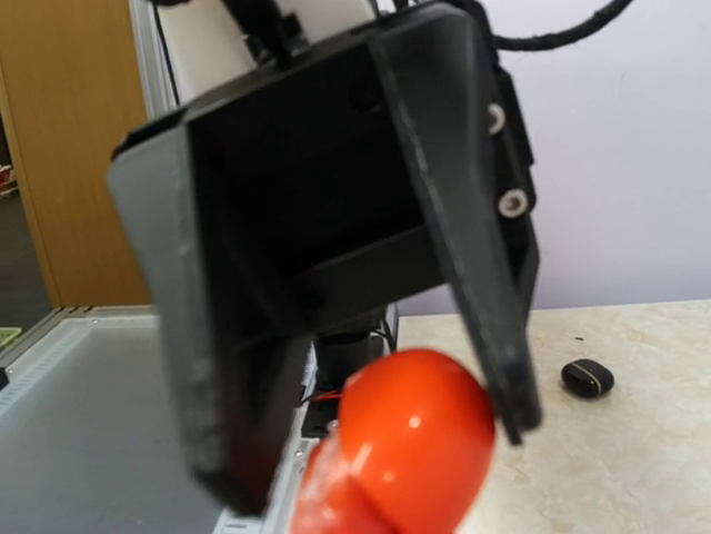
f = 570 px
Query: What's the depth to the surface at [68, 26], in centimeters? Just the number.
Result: 87.7
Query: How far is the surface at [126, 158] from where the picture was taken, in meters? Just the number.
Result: 0.118
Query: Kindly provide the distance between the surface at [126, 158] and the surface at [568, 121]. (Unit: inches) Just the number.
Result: 27.3
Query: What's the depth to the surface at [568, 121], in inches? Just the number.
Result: 27.6
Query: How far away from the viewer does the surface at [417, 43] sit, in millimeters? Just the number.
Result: 105
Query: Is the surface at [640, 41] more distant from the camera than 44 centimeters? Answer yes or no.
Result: yes
